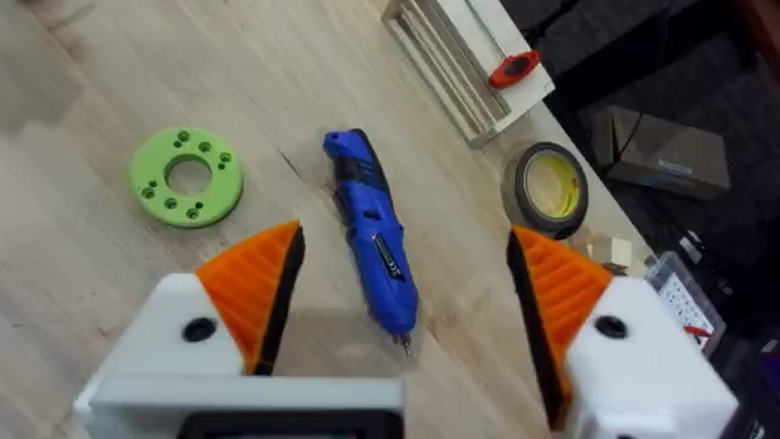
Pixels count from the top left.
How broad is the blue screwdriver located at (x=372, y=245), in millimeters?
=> 53
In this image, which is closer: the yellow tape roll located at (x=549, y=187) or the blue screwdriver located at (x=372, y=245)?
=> blue screwdriver
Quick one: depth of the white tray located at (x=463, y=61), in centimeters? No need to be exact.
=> 49
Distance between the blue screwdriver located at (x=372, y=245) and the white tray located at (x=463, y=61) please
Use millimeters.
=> 230
